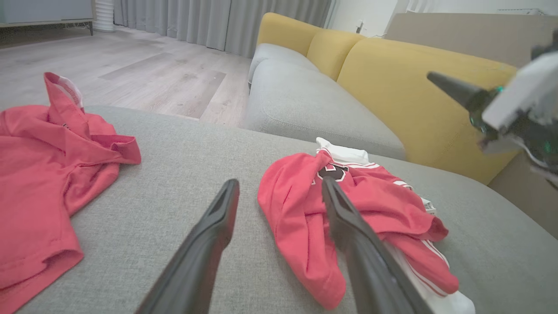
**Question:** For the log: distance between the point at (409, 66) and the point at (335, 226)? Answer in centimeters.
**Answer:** 107.0

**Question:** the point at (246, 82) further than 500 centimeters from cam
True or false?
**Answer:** false

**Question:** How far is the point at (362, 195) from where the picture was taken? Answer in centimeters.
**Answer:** 26.0

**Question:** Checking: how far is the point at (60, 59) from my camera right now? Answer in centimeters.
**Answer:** 142.4

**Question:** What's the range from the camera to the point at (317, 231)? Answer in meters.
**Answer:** 0.215

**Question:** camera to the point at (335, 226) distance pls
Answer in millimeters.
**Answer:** 86

